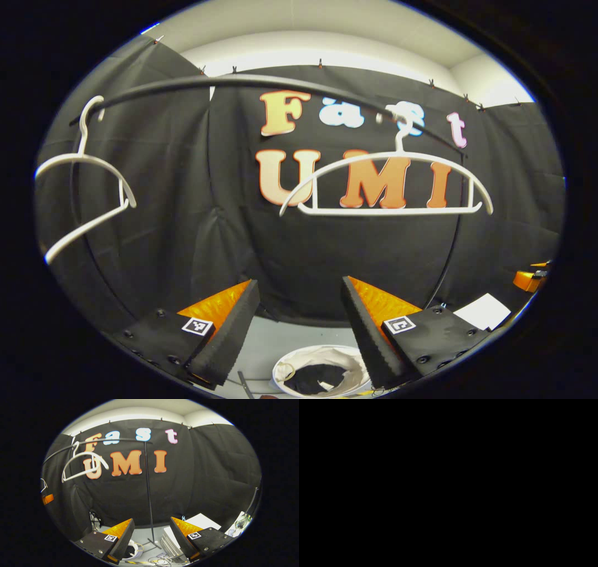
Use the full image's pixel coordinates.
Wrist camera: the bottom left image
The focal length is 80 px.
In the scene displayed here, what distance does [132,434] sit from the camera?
75.4 centimetres

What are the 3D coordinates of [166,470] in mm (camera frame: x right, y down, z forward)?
(221, -215, 978)

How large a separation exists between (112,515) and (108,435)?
4.512 ft

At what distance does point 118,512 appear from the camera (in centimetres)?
100.8

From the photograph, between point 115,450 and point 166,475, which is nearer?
point 115,450

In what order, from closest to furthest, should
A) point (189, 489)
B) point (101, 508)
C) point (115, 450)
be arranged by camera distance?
point (115, 450)
point (101, 508)
point (189, 489)

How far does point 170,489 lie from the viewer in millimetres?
1065

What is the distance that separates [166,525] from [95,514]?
132.7cm

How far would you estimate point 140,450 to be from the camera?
0.842m

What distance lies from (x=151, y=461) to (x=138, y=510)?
0.820m

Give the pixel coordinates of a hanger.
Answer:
[83,465]

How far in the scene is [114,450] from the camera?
77.9 cm

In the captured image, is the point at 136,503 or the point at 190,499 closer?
the point at 136,503

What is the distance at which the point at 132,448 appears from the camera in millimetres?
818

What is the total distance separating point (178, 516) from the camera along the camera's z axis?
1.261 meters

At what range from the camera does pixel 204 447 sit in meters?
0.808

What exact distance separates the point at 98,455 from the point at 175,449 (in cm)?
106.2

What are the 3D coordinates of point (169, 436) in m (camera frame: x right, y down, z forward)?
(0.273, -0.792, 0.843)
